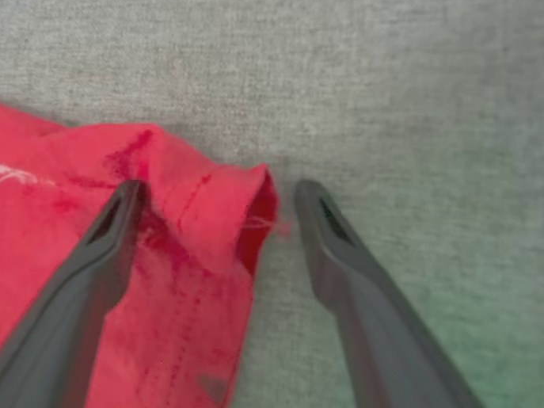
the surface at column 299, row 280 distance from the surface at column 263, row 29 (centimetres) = 6.5
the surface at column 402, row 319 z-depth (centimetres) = 7.1
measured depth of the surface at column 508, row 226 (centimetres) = 9.1
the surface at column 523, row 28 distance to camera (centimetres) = 9.0
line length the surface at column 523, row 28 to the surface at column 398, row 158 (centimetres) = 4.0
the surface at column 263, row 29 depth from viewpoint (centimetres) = 9.9
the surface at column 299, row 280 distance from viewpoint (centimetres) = 9.8
